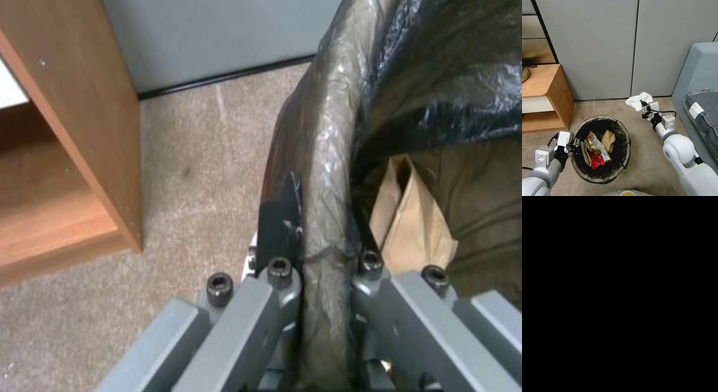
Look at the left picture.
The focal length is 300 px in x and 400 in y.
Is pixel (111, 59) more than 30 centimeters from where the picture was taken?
Yes
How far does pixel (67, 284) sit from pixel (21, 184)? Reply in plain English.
A straight line from pixel (21, 184) to pixel (67, 284) would be 16.3 centimeters long.
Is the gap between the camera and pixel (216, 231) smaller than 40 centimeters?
No
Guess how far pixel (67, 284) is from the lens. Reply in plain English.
From the viewpoint of this photo, pixel (67, 284) is 52.0 centimeters away.
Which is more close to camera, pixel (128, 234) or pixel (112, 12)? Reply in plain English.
Checking pixel (128, 234) against pixel (112, 12), the one with less depth is pixel (128, 234).
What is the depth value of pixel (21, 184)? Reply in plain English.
Looking through the camera, pixel (21, 184) is about 53.7 centimeters away.
